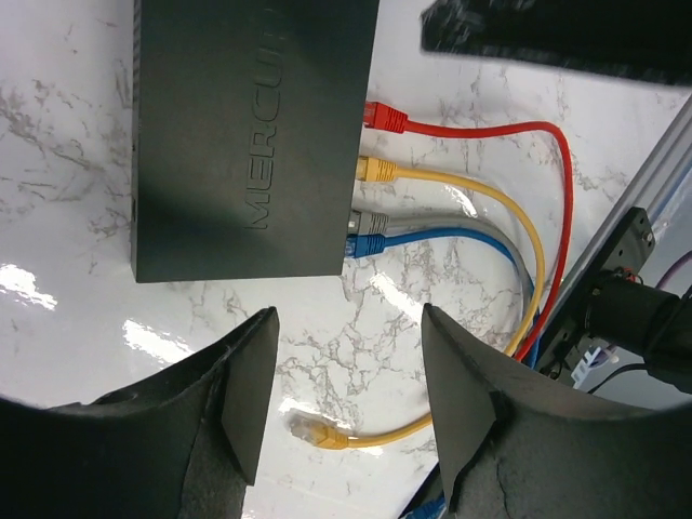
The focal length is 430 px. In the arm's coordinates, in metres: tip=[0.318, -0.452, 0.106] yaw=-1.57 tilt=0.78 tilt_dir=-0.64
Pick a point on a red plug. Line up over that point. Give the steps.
Red plug: pixel (381, 116)
Where the gripper would land: (277, 266)
Offset right in the image ≈ 0.063 m
Offset up in the image ≈ 0.071 m
Image right, in the arm's axes = (cos(yaw), sin(yaw)) = (cos(-1.57), sin(-1.57)) = (0.001, -1.000)
Image up, in the arm's axes = (-sin(yaw), cos(yaw)) = (1.000, 0.001)
Move = offset right · image right + offset up · image up = 0.063 · (0.001, -1.000) + 0.071 · (1.000, 0.001) = (0.071, -0.063) m
Goal = tip + move = (0.318, -0.452) + (0.071, -0.063) = (0.389, -0.515) m
Length of the move = √(0.071² + (-0.063)²) = 0.095 m
Lined up to begin with (within 0.02 m)? 0.095 ≥ 0.02, so no
